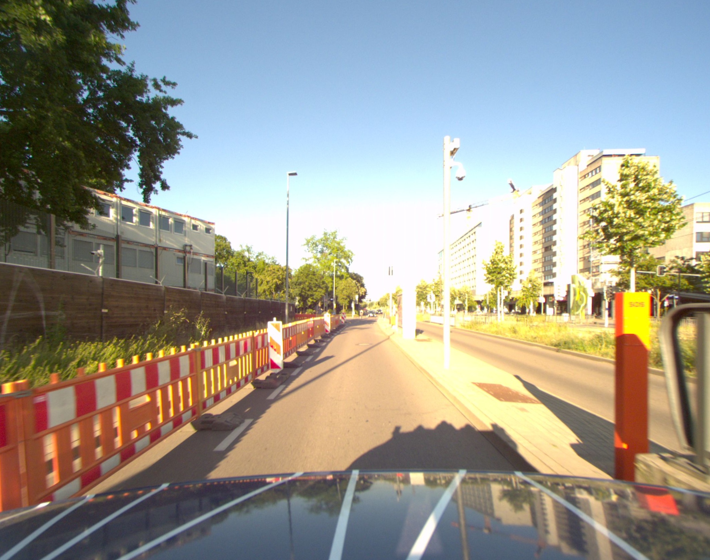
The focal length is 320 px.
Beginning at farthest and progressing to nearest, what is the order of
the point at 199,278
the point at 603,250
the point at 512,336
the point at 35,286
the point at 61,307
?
the point at 199,278 > the point at 512,336 > the point at 603,250 > the point at 61,307 > the point at 35,286

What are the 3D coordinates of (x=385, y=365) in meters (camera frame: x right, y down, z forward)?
(0.87, 2.47, 8.87)

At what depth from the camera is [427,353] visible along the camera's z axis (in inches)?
396

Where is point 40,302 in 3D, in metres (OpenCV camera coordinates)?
(-6.32, 0.48, 6.37)

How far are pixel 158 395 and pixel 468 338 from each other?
14.7 meters

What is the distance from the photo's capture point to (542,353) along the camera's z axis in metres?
10.6

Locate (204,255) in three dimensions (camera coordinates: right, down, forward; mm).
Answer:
(-12246, -1901, 26252)

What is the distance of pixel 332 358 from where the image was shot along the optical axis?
404 inches

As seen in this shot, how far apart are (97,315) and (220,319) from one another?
6.91 meters

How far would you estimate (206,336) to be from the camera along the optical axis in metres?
11.5

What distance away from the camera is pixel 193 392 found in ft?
13.2

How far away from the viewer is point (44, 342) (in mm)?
6139

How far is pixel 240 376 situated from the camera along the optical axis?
5.53 metres

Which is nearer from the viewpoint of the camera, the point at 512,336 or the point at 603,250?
the point at 603,250

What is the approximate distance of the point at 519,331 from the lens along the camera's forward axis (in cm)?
1514

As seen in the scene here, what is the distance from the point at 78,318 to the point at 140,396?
5723mm

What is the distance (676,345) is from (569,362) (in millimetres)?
8348

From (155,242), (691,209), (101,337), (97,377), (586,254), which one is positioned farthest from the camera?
(586,254)

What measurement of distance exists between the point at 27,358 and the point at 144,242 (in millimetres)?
19582

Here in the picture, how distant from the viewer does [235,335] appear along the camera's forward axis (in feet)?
44.7

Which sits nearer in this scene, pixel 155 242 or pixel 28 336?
pixel 28 336

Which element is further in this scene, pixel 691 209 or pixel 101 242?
pixel 691 209

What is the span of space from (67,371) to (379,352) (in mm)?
8425
